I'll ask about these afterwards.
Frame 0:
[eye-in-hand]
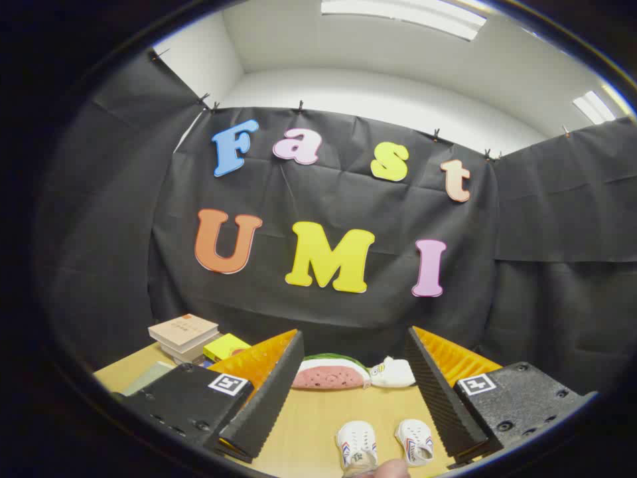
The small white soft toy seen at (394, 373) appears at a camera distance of 54.9 cm.
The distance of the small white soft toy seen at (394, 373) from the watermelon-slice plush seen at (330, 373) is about 21.6 cm.
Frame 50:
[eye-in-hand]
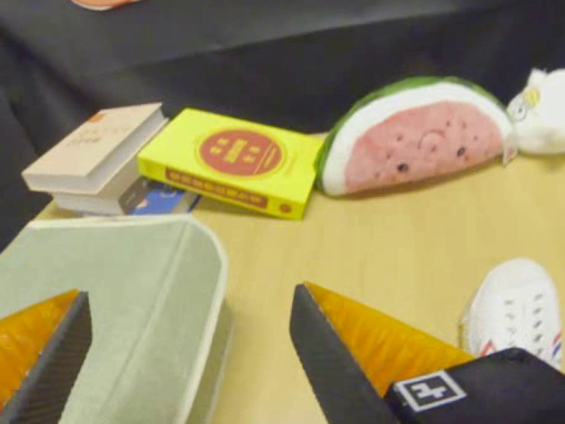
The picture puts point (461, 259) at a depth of 44.9 cm.
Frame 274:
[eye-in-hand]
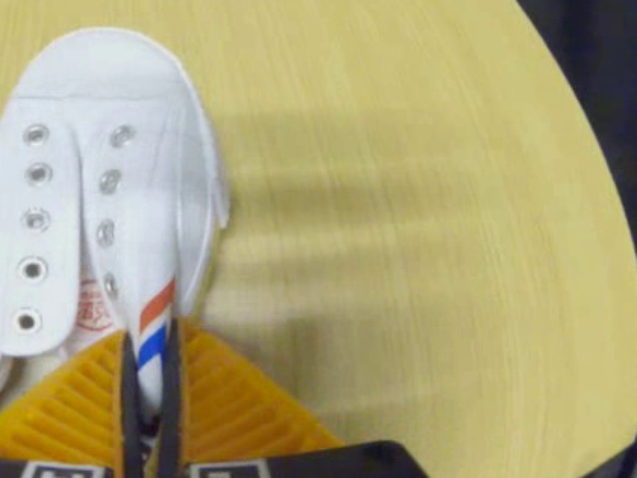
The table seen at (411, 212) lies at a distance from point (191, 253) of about 8.8 cm.
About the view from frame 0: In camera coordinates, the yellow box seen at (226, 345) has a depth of 60.2 cm.
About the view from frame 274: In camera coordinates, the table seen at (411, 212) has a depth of 19.1 cm.
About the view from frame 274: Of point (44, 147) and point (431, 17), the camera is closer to point (44, 147).
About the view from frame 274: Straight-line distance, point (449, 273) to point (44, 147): 15.7 cm.
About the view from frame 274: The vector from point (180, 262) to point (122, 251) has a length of 1.9 cm.
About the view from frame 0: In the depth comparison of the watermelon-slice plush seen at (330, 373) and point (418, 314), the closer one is the watermelon-slice plush seen at (330, 373).
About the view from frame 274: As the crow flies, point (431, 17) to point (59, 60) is 18.7 cm.
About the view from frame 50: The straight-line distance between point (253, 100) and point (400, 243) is 49.0 cm.
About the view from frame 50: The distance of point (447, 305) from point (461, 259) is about 7.5 cm.
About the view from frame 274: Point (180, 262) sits 14.8 cm from the camera.
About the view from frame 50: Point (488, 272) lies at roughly 41.9 cm from the camera.
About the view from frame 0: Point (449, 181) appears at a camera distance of 95.4 cm.
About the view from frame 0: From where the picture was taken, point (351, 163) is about 97.6 cm away.
